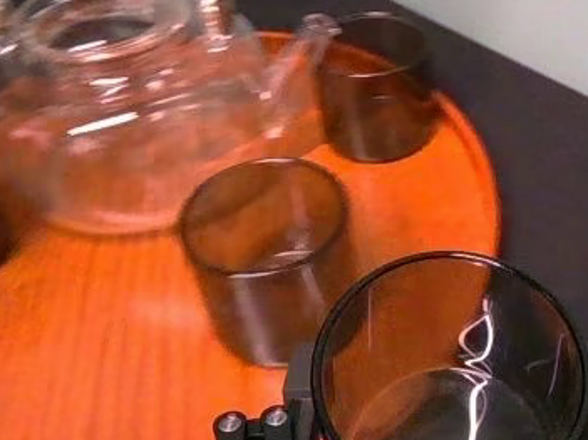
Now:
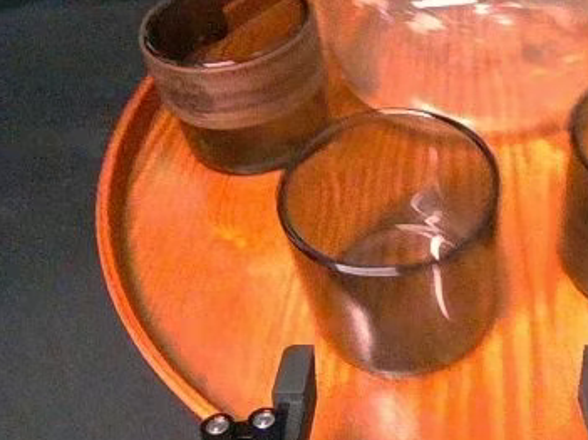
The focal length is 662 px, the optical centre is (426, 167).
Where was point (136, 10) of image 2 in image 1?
out of view
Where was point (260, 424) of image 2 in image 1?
on the gripper
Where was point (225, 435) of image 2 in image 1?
on the gripper
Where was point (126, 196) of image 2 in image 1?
out of view
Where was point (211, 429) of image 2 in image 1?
on the gripper
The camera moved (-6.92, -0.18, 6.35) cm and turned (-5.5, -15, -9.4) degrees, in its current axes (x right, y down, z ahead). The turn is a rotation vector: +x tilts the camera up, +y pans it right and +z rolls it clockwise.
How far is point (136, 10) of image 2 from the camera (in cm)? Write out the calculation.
Same point in image 1: out of view, so can't triangulate
Estimated depth ≈ 40.0 cm
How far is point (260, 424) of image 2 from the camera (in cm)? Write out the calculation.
Same point in image 1: it moves with the camera, so can't triangulate
Estimated depth ≈ 14.9 cm
